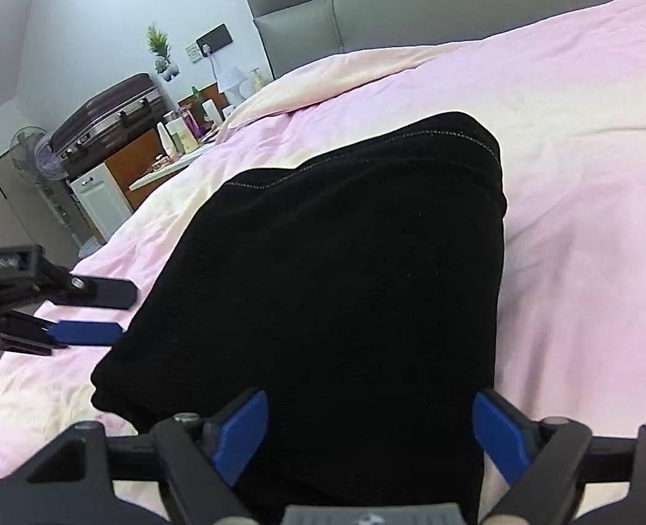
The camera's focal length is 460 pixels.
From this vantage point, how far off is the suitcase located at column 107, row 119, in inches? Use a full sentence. From the lens, the suitcase located at column 107, row 119 is about 75.3 inches away.
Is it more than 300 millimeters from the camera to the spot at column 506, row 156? yes
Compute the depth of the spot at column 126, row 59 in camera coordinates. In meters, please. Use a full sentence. Looking through the camera, the spot at column 126, row 59 is about 2.149 meters away.
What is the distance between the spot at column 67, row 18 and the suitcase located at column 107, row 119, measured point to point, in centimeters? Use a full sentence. The 3D distance between the spot at column 67, row 18 and the suitcase located at column 107, row 119 comes to 101.9 centimeters.
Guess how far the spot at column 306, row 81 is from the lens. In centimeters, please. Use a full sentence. The camera is separated from the spot at column 306, row 81 by 100.0 centimeters.
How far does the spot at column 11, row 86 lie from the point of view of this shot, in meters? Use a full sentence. The camera is separated from the spot at column 11, row 86 by 2.806 meters.
